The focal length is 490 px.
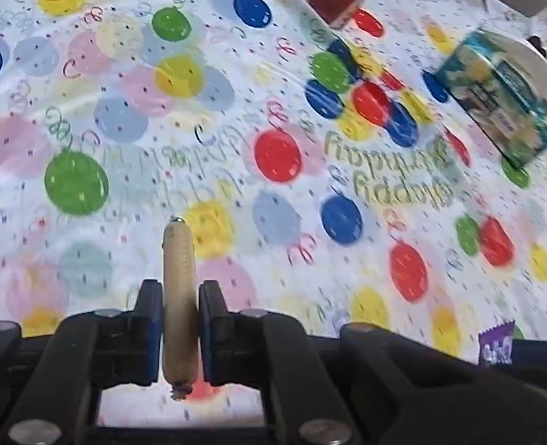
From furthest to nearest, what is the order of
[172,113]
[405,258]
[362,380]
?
[405,258] → [172,113] → [362,380]

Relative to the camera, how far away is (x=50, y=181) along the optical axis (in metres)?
0.319

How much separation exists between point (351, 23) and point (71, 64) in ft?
1.073

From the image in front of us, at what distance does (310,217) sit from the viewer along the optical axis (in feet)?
1.297

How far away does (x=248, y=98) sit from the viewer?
16.63 inches

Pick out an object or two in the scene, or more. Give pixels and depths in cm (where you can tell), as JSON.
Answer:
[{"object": "thin tan sausage stick", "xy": [178, 275], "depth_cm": 15.2}, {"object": "purple wrapper", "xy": [497, 345]}]

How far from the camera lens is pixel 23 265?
287 millimetres

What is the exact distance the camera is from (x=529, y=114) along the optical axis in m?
0.496

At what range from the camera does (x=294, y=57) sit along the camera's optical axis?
1.534ft

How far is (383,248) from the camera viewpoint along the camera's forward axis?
1.349 feet

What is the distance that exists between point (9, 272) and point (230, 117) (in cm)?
21.8

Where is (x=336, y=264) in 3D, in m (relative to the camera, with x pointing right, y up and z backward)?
(0.050, -0.033, -0.386)

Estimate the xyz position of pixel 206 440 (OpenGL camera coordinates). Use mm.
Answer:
(-8, -30, -63)

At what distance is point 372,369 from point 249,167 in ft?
1.043

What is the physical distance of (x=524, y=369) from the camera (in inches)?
7.28

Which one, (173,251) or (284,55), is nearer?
(173,251)

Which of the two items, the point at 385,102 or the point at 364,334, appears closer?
the point at 364,334

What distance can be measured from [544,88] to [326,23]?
0.267m
